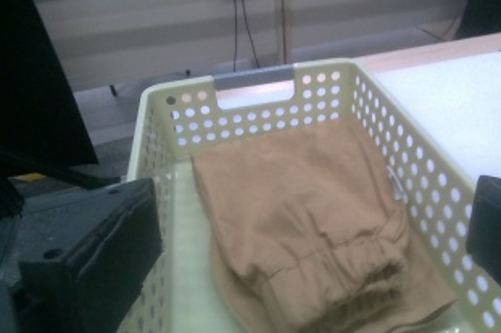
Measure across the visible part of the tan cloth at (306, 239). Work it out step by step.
Physical span ≈ 14.7 cm
Edges: (217, 284), (392, 197)
Span in the image = sqrt((392 - 217)^2 + (284 - 197)^2) = 195 px
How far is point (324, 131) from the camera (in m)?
0.353
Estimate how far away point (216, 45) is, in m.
1.442
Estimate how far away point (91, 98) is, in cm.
178.6
